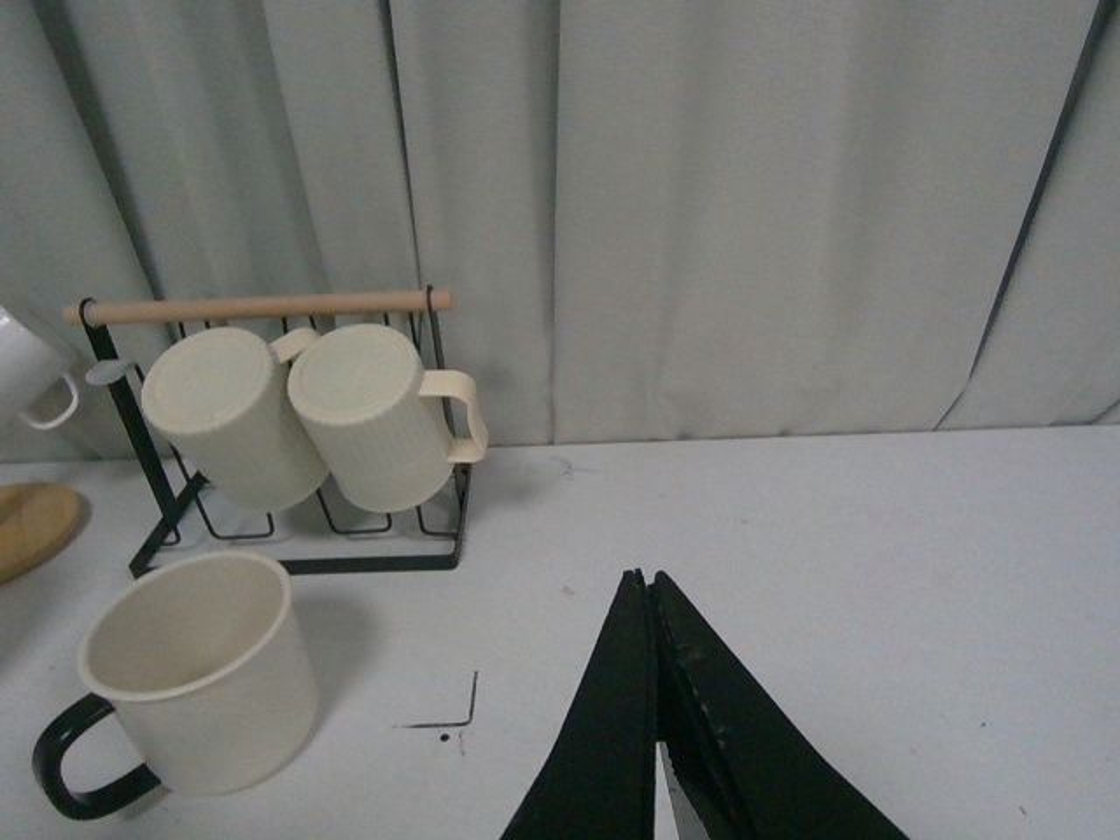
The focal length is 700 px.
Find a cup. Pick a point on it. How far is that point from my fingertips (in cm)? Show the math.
Where the fingertips would meet: pixel (615, 585), depth ≈ 10.0 cm
Cup: pixel (177, 665), depth ≈ 37.0 cm
Ahead = object depth − fingertip depth = 37.0 − 10.0 = 27.0 cm
Right of the fingertips ≈ -21.3 cm
Down from the fingertips ≈ 10.5 cm
Straight-line distance = √(ahead² + right² + down²) = √(27.0² + (-21.3)² + 10.5²) = 36.0 cm
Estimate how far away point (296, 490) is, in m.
0.446
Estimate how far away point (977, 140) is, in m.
0.460
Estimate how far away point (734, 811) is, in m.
0.061
